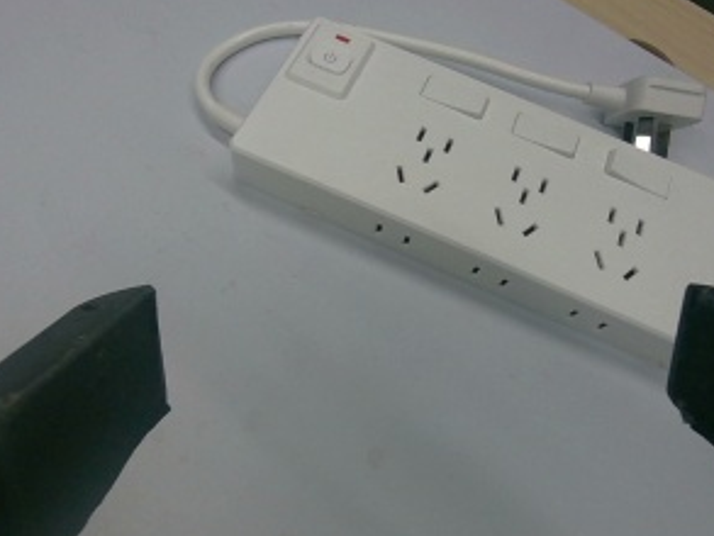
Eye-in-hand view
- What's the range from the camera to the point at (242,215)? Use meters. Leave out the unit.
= 0.232
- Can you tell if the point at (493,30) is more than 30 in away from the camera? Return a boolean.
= False
